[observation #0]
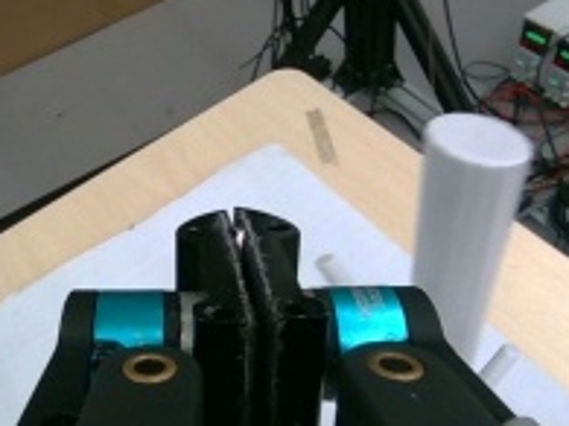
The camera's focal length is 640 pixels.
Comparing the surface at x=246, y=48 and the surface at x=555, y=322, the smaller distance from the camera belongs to the surface at x=555, y=322.
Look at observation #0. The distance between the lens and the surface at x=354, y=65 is 1.48 m.
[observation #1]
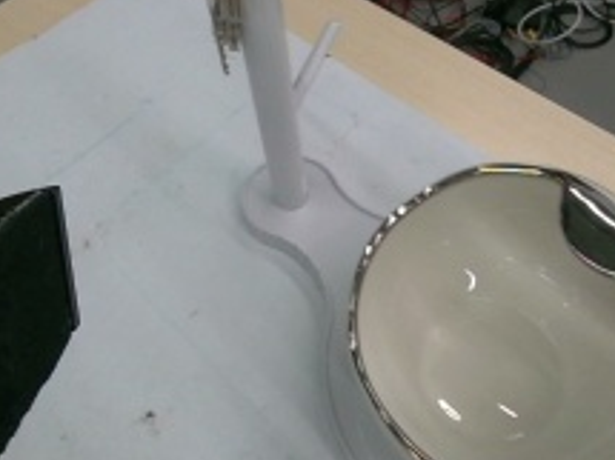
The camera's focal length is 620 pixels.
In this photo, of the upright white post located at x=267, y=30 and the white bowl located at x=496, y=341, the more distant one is the white bowl.
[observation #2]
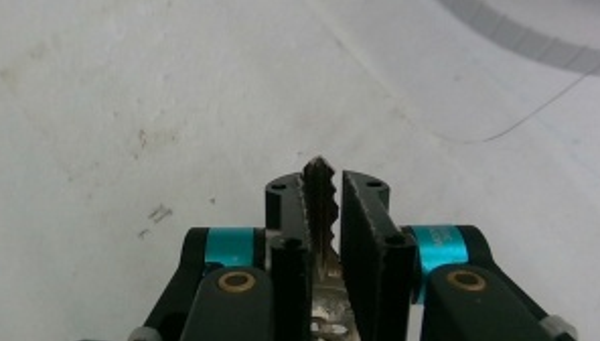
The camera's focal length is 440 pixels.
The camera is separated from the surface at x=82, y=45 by 0.19 m.
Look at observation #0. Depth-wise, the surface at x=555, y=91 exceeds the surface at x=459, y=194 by 1.29 m.
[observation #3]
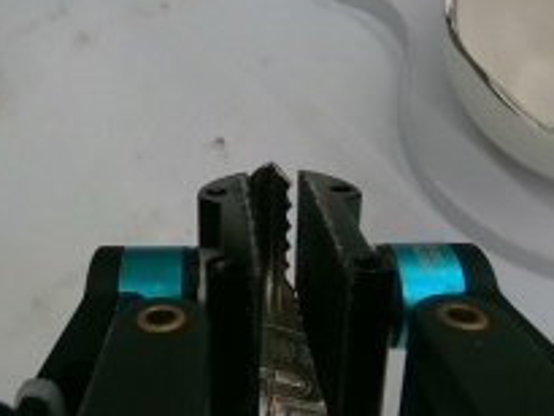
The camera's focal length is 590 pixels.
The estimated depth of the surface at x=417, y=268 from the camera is 0.09 m.
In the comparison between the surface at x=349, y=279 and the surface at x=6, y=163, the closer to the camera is the surface at x=349, y=279.
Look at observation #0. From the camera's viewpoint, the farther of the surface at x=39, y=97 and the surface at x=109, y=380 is the surface at x=39, y=97.
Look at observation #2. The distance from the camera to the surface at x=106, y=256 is 0.16 m.
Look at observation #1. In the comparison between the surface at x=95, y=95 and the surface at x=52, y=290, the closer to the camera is the surface at x=52, y=290.
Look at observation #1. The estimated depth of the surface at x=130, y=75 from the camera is 0.45 m.
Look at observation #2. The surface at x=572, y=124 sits 0.17 m from the camera.
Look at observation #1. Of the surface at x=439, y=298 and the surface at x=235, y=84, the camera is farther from the surface at x=235, y=84.
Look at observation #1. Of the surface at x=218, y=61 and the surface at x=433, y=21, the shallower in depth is the surface at x=218, y=61.
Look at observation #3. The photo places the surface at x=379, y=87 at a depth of 0.30 m.
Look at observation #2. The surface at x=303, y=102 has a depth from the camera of 0.18 m.
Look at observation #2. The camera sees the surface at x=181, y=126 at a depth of 0.18 m.
